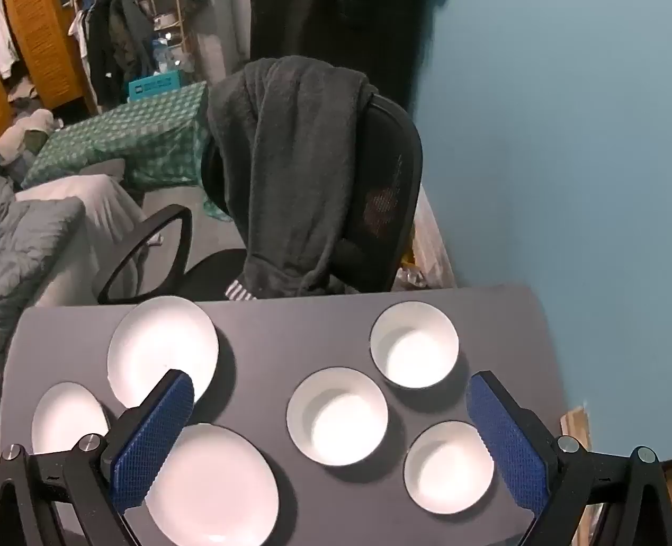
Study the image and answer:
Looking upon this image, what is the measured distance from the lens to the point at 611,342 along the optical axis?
30.0cm

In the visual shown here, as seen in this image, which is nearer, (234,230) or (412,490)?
(412,490)

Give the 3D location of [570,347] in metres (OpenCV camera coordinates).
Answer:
(0.348, 0.107, 0.386)

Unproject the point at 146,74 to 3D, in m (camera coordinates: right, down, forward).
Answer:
(-1.103, -1.178, 1.425)

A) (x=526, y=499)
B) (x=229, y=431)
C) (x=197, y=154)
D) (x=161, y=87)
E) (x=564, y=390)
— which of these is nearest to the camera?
(x=526, y=499)

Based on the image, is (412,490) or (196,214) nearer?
(412,490)

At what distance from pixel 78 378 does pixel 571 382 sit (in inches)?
29.32

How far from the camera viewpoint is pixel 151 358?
1.262 ft

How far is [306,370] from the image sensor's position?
0.400 m

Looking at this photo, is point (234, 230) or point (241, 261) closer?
point (241, 261)

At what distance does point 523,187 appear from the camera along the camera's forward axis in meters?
0.480

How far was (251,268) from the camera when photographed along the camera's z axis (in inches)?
27.48

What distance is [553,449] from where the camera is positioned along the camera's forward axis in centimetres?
6.1

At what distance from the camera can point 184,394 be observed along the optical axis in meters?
0.095

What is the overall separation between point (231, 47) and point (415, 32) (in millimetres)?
1969

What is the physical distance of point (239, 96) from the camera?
1.517 feet

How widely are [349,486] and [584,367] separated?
1.170 ft

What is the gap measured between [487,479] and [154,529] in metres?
0.410

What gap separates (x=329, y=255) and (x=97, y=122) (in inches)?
66.66

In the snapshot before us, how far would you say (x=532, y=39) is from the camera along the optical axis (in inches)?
13.60

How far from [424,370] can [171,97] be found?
5.662 ft

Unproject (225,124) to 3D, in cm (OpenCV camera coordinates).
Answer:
(-18.4, -25.2, 49.1)

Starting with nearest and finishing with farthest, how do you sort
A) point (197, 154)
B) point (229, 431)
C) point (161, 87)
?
point (229, 431), point (197, 154), point (161, 87)
